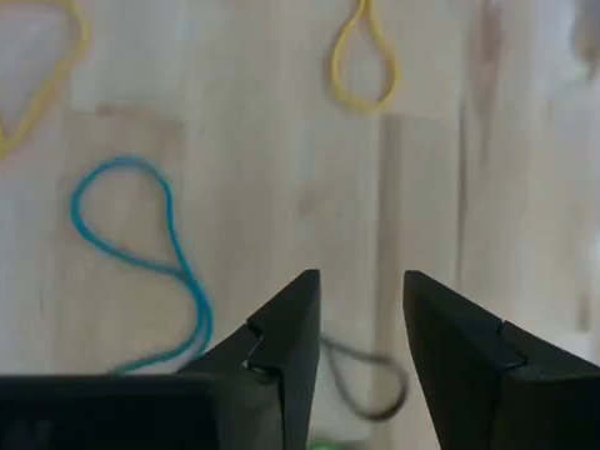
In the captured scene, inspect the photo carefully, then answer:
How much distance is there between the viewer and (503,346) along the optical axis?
6.5cm

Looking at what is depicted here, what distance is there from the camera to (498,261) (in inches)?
8.03

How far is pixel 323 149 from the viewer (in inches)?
7.32

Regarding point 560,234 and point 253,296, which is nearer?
point 253,296

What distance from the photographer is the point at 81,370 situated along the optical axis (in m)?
0.167

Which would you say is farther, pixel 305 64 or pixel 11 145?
pixel 305 64

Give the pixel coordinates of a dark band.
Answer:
[360, 383]

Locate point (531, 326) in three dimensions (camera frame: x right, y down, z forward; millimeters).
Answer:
(124, 55, 208)

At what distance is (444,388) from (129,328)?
0.134 m

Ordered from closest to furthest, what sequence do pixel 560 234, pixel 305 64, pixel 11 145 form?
pixel 11 145, pixel 305 64, pixel 560 234

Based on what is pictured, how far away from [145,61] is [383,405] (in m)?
0.185

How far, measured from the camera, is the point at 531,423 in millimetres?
52

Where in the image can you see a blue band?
[145,255]

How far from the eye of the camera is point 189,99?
17.5cm

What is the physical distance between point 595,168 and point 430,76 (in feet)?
0.370

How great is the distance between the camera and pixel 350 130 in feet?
0.617

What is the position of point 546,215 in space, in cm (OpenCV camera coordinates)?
(13.4, -0.5, 21.0)

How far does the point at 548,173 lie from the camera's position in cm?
21.0

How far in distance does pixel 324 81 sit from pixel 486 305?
0.138 metres
